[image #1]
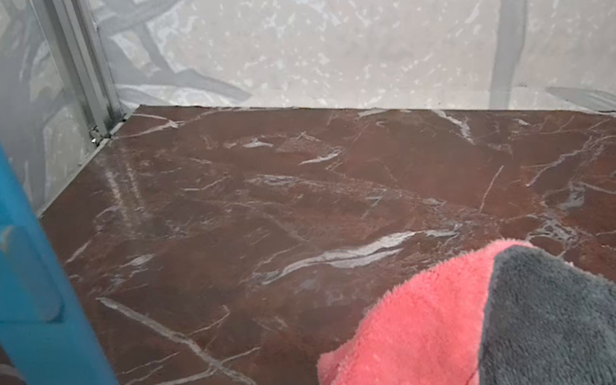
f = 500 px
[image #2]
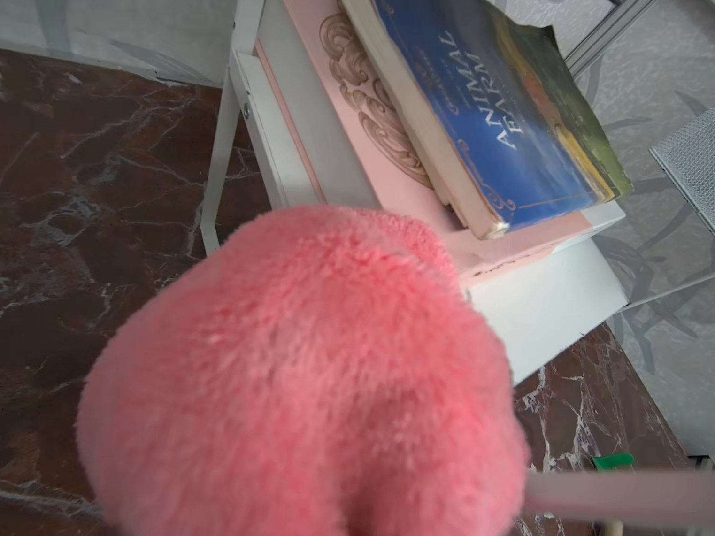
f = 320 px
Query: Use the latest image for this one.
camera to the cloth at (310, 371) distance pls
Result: I'd estimate 5.5 centimeters.
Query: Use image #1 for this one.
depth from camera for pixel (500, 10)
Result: Pixel (500, 10) sits about 42.3 centimeters away.
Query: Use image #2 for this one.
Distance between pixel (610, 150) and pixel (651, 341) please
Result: 60.1 centimeters
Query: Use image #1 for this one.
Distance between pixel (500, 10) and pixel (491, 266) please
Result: roughly 31.9 centimeters
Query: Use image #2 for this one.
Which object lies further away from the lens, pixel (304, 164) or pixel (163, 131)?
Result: Pixel (163, 131) lies farther out.
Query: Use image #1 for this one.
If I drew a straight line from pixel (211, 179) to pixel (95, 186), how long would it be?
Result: That's roughly 8.3 centimeters.
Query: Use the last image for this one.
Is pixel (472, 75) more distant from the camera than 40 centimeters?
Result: no
